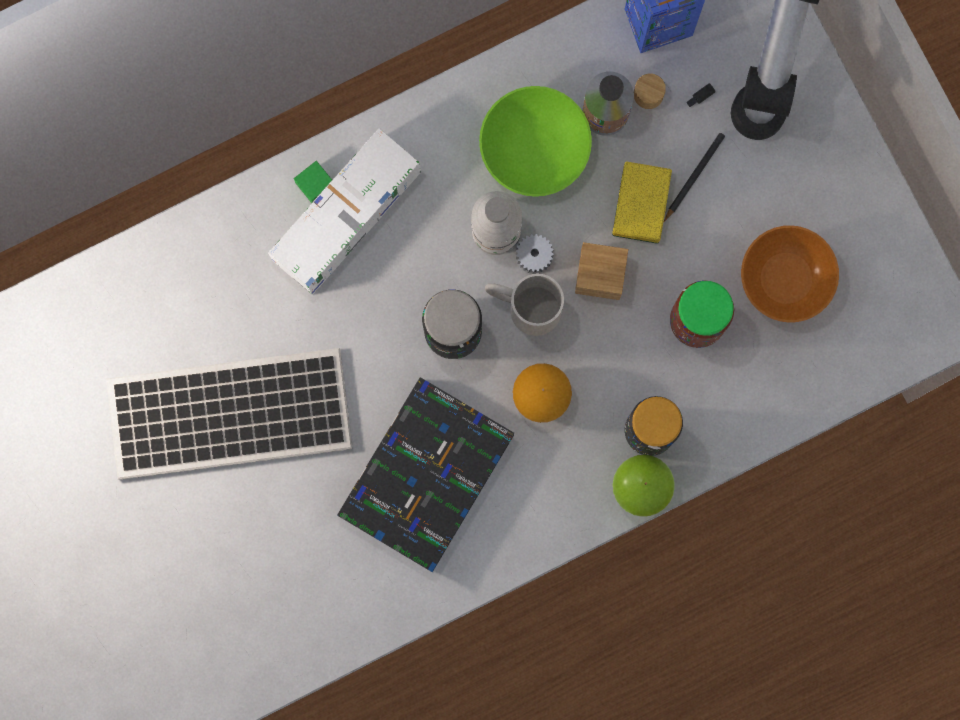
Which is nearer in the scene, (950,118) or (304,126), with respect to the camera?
(950,118)

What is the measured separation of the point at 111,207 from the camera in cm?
407.0

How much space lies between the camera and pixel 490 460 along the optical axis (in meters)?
3.10

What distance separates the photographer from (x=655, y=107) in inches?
125.35

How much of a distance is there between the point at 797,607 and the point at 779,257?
1.00 metres

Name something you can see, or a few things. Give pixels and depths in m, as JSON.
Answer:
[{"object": "block", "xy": [312, 181], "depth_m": 3.137}, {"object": "jar", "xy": [452, 324], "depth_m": 3.015}]

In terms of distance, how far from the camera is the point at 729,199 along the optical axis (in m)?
3.17

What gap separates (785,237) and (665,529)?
3.188ft

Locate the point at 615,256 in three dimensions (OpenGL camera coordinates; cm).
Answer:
(17.2, 13.1, -310.4)

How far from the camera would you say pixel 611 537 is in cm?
312.2

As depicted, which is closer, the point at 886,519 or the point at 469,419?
the point at 469,419

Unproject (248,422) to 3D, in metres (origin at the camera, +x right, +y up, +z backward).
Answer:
(-0.295, -0.080, -3.122)

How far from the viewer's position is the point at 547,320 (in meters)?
3.15

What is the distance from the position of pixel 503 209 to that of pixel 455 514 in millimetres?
393

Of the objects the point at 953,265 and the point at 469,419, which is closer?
the point at 469,419

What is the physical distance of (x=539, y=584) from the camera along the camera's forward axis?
399.9 cm

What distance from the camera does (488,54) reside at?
125.74 inches

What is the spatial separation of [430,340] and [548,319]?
0.19 m
